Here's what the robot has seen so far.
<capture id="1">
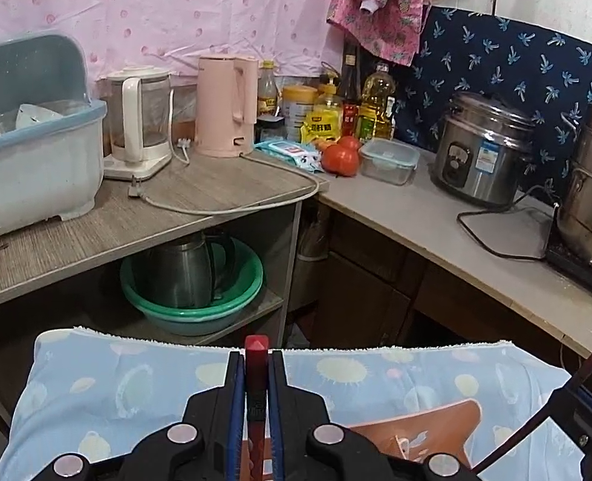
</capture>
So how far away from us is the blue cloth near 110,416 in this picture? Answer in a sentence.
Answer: The depth is 311 millimeters.
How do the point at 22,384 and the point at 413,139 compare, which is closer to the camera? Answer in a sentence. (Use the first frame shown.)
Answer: The point at 22,384 is in front.
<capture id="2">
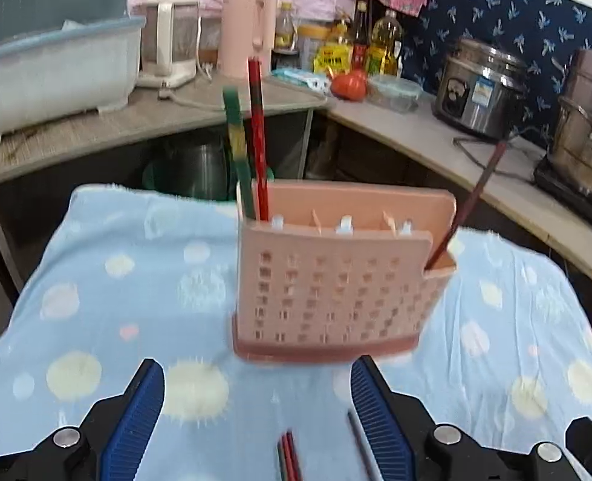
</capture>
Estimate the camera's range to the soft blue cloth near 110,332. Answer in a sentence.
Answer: I'd estimate 311 millimeters.
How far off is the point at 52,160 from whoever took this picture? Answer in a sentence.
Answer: It's about 475 millimeters away.
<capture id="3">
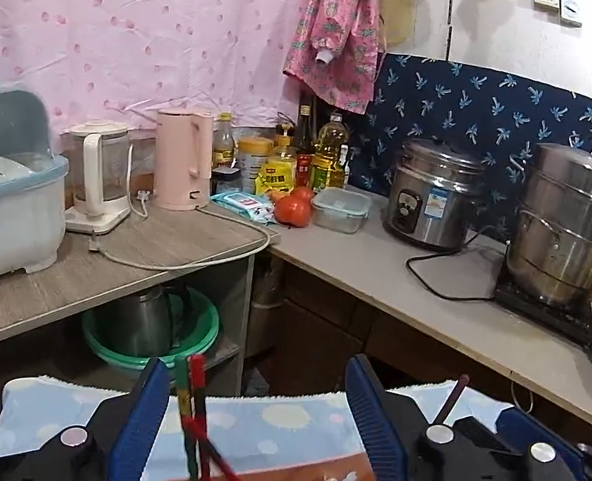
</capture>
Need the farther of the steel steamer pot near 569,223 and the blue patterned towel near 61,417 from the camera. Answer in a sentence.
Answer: The farther one is the steel steamer pot.
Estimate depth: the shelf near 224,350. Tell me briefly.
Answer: 951 millimeters.
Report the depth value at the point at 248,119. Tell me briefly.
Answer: Depth: 1185 millimeters.
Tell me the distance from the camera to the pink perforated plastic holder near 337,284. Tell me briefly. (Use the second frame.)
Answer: Close to 271 millimeters.
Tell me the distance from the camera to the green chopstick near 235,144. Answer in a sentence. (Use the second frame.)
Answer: That's 186 millimeters.
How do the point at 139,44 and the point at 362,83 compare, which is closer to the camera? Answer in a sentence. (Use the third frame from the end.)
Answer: The point at 139,44 is nearer.
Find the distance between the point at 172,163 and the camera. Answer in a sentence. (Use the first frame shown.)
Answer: The depth is 801 millimeters.
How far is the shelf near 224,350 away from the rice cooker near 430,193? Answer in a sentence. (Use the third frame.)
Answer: That's roughly 670 millimeters.
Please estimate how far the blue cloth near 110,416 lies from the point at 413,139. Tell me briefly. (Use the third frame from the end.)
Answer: Somewhere around 1278 millimeters.
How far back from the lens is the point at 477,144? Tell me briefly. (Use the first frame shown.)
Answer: 797 millimeters or so.
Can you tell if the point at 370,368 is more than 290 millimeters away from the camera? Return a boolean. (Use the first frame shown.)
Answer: True
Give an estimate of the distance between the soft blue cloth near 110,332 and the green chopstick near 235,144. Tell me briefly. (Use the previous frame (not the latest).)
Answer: approx 233 millimeters
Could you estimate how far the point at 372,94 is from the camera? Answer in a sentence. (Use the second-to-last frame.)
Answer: The camera is 974 millimeters from the point at 372,94.
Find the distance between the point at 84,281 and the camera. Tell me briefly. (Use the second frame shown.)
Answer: 351 millimeters.
